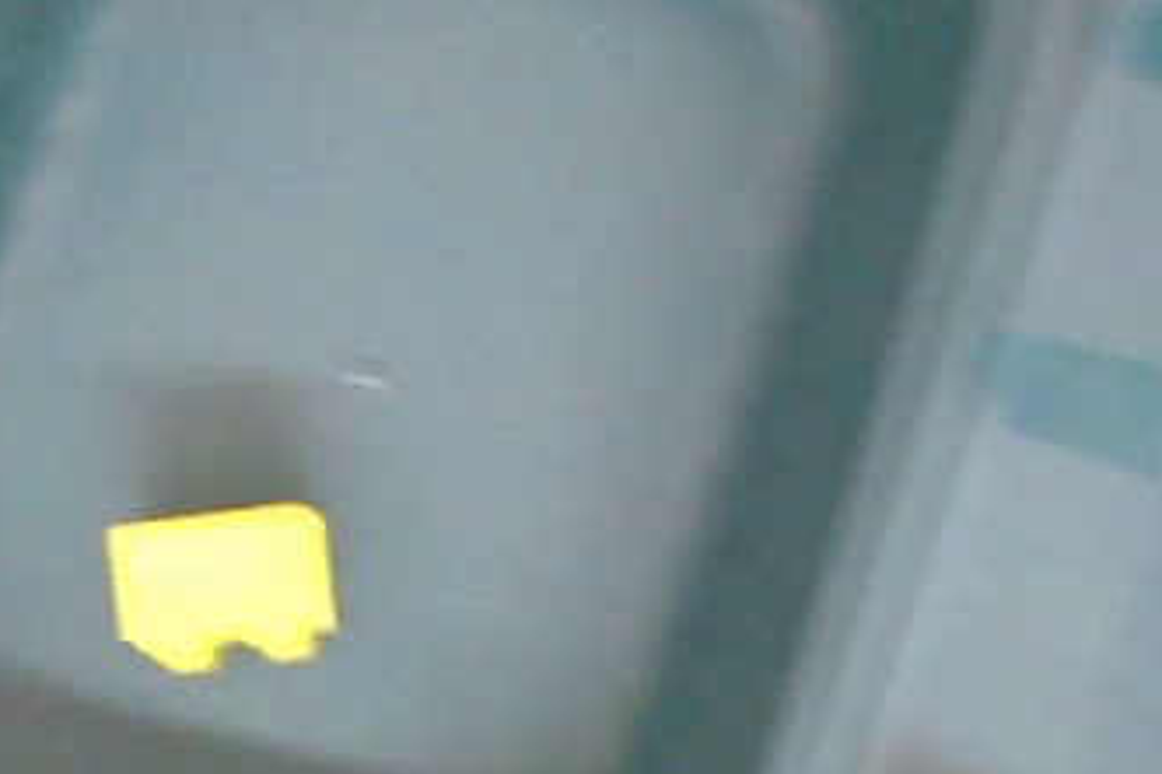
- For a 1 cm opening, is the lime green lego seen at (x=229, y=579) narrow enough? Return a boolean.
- False
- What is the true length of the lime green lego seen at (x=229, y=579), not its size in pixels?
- 3.4 cm
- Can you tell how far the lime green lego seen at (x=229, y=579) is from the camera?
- 22.1 cm
